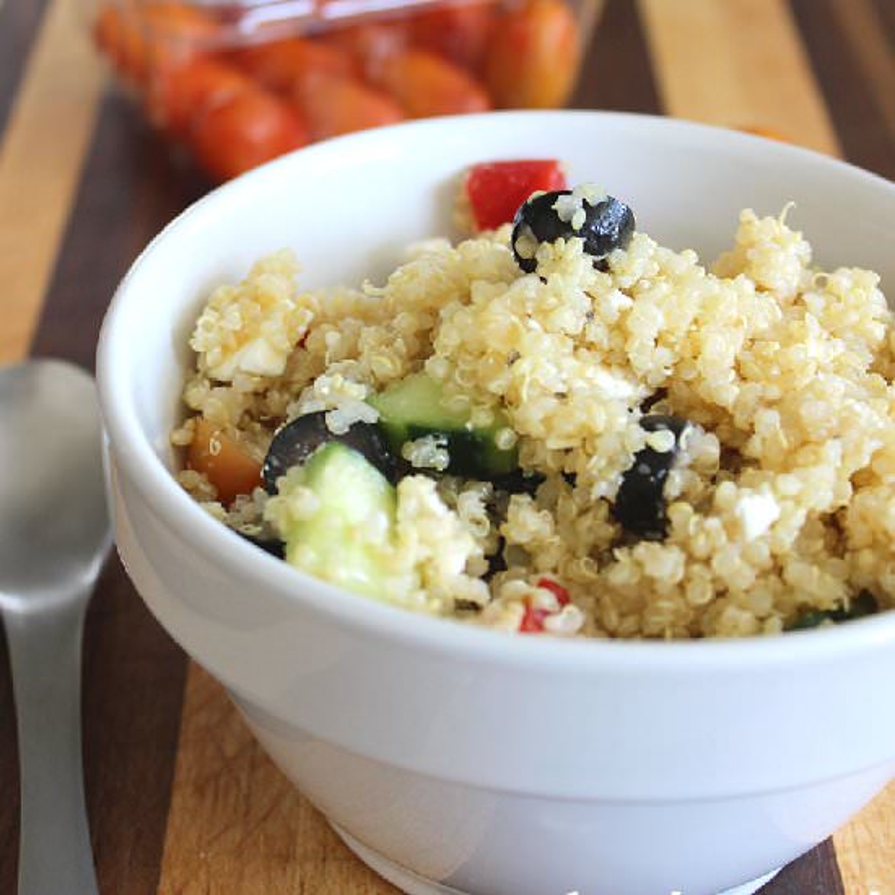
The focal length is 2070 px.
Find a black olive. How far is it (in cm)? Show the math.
Position in the image: (318, 436)
Edge pixels: (267, 451), (384, 443)
Span in the image = sqrt((384 - 267)^2 + (451 - 443)^2) = 117 px
Physical span: about 1.5 cm
Distance from the camera = focal length * physical span / span in the image = 2070 * 1.5 / 117 = 26.5 cm
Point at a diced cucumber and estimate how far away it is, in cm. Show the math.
Position in the image: (345, 521)
Edge pixels: (332, 441), (357, 593)
Span in the image = sqrt((357 - 332)^2 + (593 - 441)^2) = 154 px
Physical span: about 1.9 cm
Distance from the camera = focal length * physical span / span in the image = 2070 * 1.9 / 154 = 25.5 cm
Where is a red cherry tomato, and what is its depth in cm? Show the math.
Position in the image: (293, 62)
Edge pixels: (236, 64), (353, 61)
Span in the image = sqrt((353 - 236)^2 + (64 - 61)^2) = 117 px
Physical span: about 2.6 cm
Distance from the camera = focal length * physical span / span in the image = 2070 * 2.6 / 117 = 46.0 cm
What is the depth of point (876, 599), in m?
0.264
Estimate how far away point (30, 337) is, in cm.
39.3
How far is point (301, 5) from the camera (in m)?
0.456
